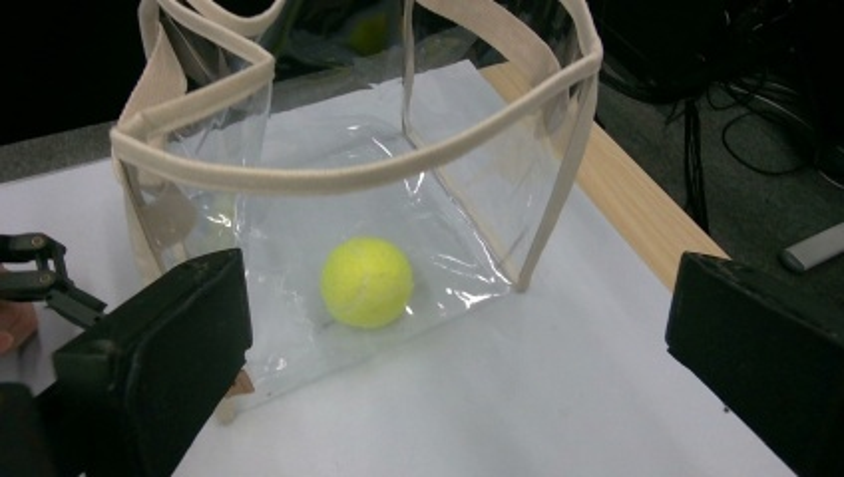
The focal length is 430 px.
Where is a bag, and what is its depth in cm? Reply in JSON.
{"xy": [383, 142], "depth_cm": 43.8}
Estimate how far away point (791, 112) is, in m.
1.480
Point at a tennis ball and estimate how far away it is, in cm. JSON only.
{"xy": [367, 273], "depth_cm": 29.0}
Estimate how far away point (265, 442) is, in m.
0.289
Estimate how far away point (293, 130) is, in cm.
43.8
